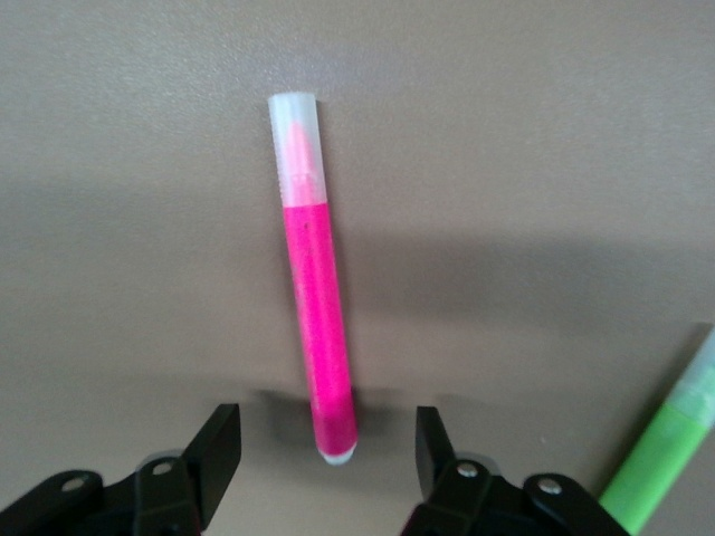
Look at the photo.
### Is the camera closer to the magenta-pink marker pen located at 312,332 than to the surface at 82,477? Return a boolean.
False

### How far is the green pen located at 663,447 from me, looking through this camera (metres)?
That's 0.158 m.

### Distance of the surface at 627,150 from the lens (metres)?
Its depth is about 0.144 m.

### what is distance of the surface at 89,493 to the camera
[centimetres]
10.3 cm from the camera.

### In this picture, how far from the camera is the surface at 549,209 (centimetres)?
Maybe 14.9 cm.

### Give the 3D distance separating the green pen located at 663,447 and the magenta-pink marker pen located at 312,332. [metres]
Close to 0.136 m.

